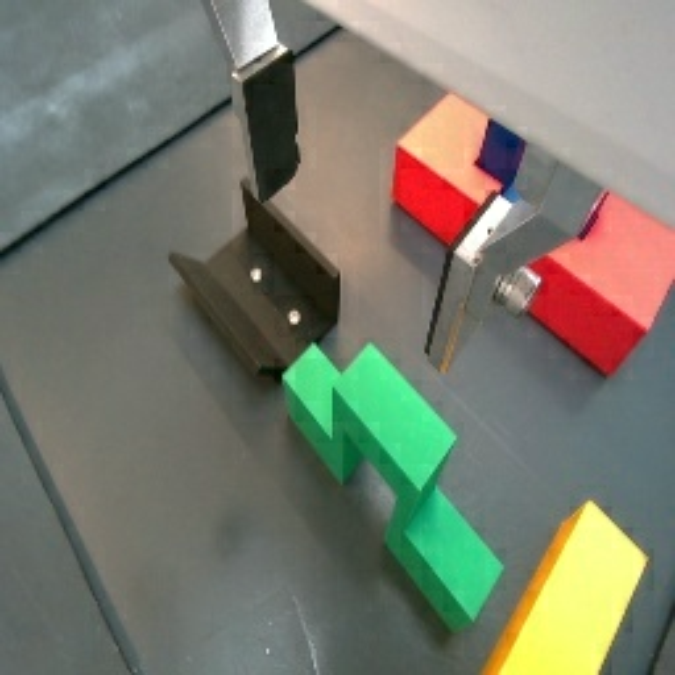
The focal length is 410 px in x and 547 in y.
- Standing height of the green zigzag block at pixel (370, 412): 3.9 in
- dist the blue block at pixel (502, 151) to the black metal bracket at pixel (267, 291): 8.7 in
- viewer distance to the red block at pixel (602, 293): 12.0 in
